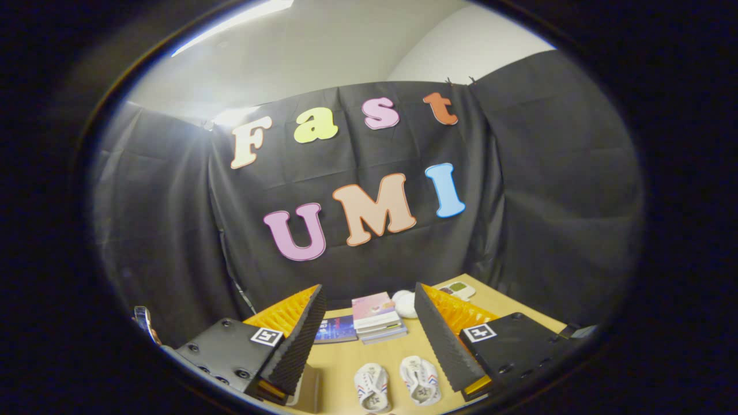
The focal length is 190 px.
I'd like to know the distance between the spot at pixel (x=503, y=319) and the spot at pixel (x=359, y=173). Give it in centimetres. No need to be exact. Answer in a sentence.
distance from the spot at pixel (x=503, y=319) to the spot at pixel (x=359, y=173) is roughly 91 centimetres
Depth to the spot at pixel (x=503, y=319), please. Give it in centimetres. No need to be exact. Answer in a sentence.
The spot at pixel (x=503, y=319) is at a depth of 6 centimetres.
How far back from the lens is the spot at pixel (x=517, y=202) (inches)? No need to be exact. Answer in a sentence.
Measured from the camera, the spot at pixel (x=517, y=202) is 34 inches away.
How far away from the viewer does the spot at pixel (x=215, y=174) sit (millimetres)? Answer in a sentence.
The spot at pixel (x=215, y=174) lies at roughly 800 millimetres from the camera.
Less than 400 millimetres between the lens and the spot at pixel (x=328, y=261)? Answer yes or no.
no
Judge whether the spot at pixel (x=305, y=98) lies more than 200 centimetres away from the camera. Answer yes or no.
no
